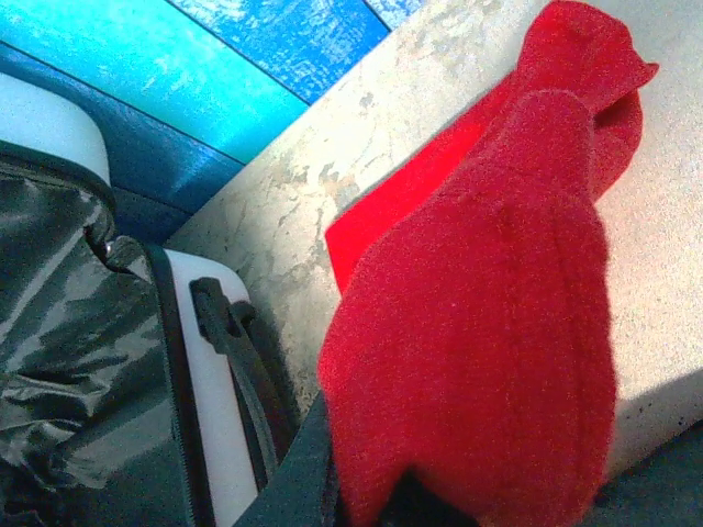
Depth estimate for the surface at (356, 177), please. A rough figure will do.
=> 0.33 metres
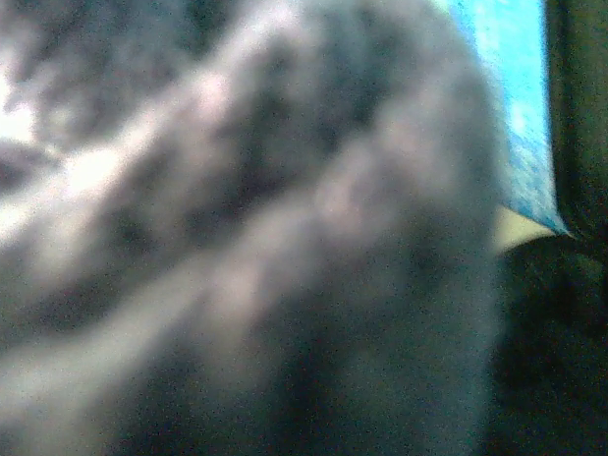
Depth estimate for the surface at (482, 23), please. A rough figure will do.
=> 0.54 metres
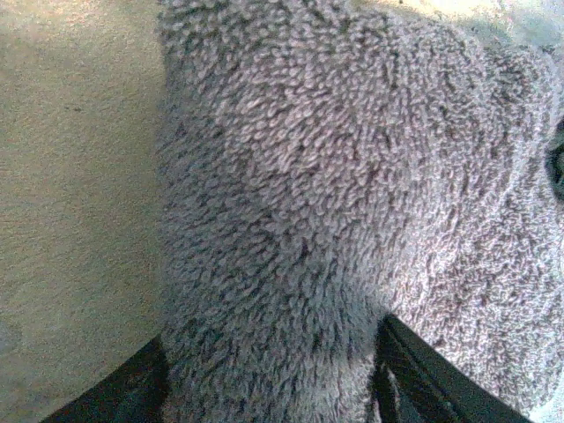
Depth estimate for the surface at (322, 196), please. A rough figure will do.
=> 0.07 metres
